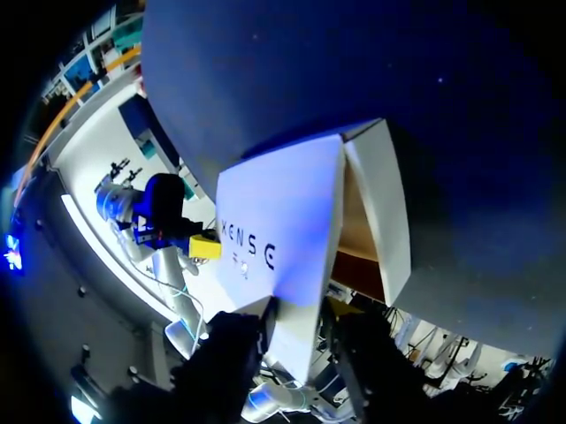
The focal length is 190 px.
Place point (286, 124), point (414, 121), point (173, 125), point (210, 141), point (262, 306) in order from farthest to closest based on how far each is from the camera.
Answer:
point (173, 125) → point (210, 141) → point (286, 124) → point (262, 306) → point (414, 121)

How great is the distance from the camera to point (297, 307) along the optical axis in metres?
0.110

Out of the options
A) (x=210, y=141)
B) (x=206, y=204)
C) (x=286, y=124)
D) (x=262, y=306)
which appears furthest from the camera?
(x=206, y=204)

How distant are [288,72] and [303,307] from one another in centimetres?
15.3

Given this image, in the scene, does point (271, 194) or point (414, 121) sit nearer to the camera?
point (414, 121)

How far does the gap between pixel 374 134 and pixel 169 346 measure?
442.4 centimetres

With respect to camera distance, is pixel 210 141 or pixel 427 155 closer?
pixel 427 155

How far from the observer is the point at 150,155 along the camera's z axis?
150.3 cm

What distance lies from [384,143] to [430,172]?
0.108 feet

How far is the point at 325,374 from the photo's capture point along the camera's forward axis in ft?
3.874

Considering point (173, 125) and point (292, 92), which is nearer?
point (292, 92)

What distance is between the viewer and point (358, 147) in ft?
0.224

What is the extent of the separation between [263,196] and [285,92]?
80 mm

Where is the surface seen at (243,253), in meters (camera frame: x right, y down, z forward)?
(-0.048, 0.025, 0.164)

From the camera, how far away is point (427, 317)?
0.595 ft

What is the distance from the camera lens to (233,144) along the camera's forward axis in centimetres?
21.8

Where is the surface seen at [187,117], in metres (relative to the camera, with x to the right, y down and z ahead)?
(-0.204, -0.205, 0.262)

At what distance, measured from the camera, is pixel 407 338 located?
736 millimetres

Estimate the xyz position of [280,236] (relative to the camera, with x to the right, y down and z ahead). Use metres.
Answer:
(-0.009, 0.006, 0.116)

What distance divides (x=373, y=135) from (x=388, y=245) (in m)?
0.062

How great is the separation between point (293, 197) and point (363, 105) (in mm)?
67

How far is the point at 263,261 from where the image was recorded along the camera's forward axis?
13.6cm

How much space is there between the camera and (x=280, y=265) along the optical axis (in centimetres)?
11.8
